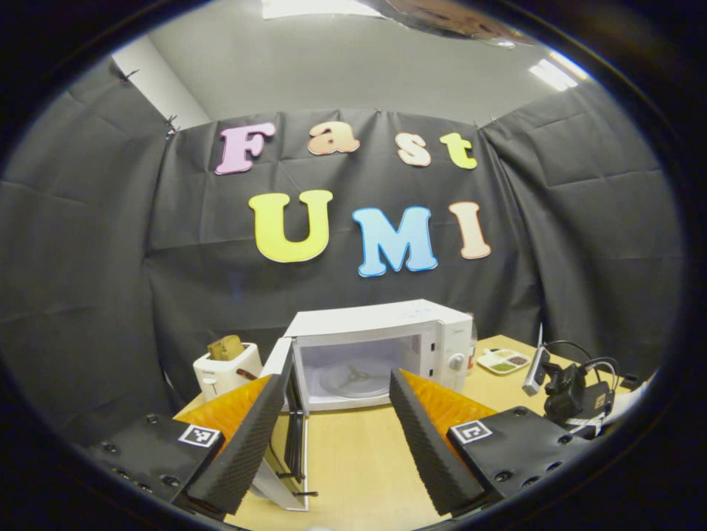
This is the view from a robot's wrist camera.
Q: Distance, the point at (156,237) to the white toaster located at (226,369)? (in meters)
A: 0.76 m
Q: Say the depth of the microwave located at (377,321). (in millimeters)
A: 573 mm
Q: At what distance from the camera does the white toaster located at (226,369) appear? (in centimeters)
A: 47 cm
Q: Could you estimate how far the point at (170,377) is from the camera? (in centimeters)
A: 73 cm
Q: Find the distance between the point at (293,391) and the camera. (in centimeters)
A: 47 cm
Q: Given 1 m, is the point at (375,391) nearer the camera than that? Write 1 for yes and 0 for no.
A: 1
